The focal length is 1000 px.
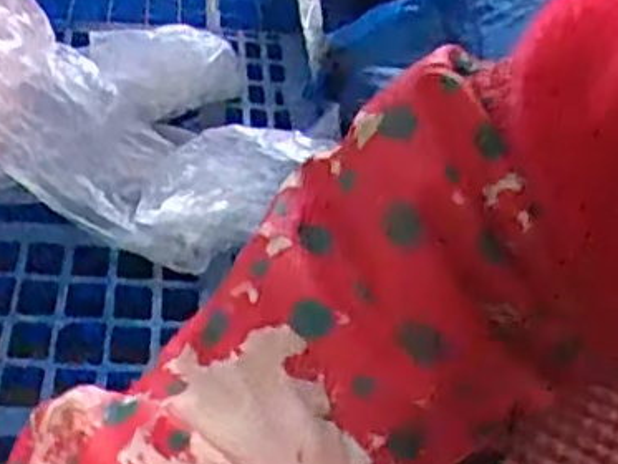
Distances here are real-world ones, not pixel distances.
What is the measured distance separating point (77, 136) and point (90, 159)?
0.088 feet

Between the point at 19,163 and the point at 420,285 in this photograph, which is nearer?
the point at 420,285

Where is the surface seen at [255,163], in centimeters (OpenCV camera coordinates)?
(-5.1, -6.7, 97.2)

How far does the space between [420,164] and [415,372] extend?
0.059 meters

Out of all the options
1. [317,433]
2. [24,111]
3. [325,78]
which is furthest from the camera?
[325,78]

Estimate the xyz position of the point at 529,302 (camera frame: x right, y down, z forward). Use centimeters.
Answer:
(6.3, 2.0, 30.3)

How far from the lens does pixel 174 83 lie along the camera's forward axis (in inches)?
39.79

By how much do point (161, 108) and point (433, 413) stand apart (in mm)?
775

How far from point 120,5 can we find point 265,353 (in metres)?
0.891

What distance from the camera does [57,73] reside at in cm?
89.6

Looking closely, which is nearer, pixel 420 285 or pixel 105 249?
pixel 420 285

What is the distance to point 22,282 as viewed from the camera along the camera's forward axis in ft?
2.898

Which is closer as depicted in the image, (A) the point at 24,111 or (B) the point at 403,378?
(B) the point at 403,378

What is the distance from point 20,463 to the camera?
0.286m

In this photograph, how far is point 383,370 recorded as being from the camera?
0.290 meters

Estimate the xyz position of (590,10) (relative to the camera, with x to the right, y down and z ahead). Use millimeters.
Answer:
(76, -60, 282)

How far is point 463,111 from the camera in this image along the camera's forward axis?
0.985ft

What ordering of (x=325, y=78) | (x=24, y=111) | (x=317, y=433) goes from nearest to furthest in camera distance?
(x=317, y=433)
(x=24, y=111)
(x=325, y=78)

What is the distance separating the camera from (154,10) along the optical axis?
1.107 metres

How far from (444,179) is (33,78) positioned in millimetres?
668

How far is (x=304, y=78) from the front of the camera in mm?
1053

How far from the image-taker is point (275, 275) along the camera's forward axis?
11.67 inches

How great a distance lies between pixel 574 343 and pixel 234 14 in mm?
864
